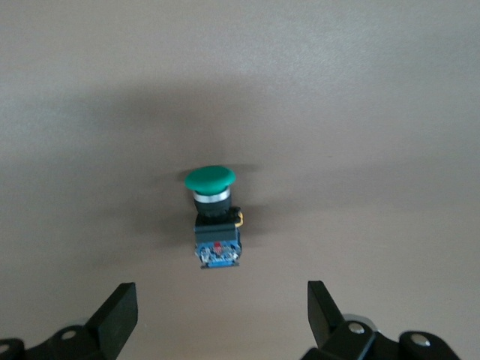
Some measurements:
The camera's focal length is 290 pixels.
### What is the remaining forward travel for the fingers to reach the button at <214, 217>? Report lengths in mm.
62

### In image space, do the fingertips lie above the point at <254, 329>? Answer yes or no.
Yes

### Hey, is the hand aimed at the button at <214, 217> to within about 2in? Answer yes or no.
Yes

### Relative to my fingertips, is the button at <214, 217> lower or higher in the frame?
Higher

